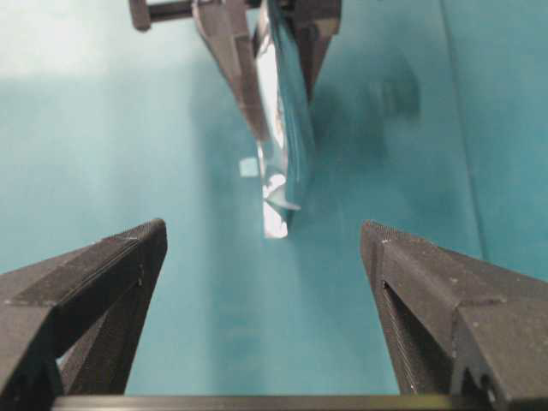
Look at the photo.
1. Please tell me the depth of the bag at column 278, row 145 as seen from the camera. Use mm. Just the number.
276
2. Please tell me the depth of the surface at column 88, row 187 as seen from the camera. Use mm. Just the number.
386
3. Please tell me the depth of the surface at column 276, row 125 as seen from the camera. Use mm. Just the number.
273
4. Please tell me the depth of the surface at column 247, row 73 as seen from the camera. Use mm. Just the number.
322
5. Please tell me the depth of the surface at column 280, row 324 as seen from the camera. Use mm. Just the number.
374
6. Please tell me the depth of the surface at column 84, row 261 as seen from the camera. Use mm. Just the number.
114
